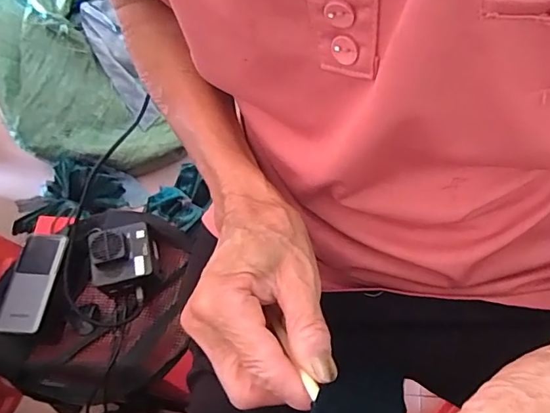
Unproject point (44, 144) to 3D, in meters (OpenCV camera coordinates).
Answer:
(-0.471, -0.121, 1.086)

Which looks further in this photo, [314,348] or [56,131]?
[56,131]

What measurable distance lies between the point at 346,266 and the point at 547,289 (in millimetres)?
146

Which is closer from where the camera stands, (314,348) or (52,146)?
(314,348)

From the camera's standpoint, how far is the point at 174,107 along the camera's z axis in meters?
0.350

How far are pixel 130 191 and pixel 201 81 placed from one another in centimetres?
83.9

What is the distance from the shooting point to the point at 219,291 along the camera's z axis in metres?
0.227

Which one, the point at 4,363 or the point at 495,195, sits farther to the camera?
the point at 4,363

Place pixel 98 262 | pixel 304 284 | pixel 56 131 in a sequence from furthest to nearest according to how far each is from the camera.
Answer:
pixel 56 131 > pixel 98 262 > pixel 304 284

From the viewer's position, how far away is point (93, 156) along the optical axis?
1103 millimetres

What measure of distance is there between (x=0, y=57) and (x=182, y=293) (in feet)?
2.350

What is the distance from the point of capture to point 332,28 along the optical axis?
0.681 ft

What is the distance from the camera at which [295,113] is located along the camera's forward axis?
0.267m

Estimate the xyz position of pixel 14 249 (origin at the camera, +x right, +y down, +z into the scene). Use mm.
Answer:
(-483, 89, 960)

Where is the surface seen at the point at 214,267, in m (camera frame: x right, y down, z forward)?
(-0.029, 0.032, 0.240)

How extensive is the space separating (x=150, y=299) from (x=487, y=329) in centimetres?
43.9

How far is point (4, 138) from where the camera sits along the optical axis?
1.357 metres

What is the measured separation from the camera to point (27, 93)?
3.507 feet

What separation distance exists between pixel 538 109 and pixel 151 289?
1.780 ft

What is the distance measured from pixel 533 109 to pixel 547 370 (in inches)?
4.39

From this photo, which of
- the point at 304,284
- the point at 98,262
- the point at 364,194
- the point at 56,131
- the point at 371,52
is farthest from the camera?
the point at 56,131

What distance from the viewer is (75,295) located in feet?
2.067

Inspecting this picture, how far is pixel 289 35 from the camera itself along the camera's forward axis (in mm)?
220
